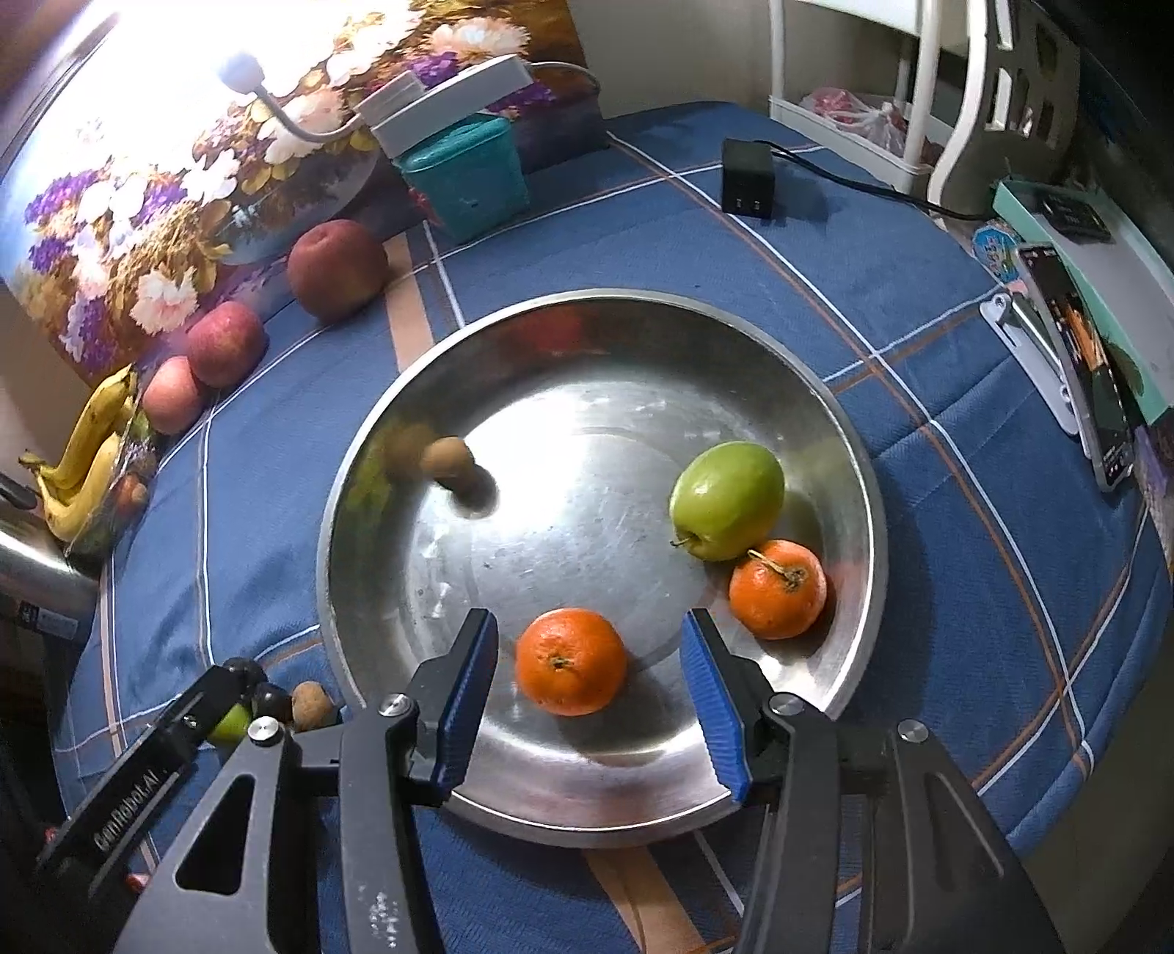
(1) Sweeping your gaze up the frame from its lower edge, which would you notice first, the green apple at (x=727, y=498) or the large orange at (x=569, y=657)?
Solution: the large orange
(2) Suppose the picture is drawn on a screen starting at its top row. Which shows up first, the large orange at (x=569, y=657) or the green apple?
Solution: the green apple
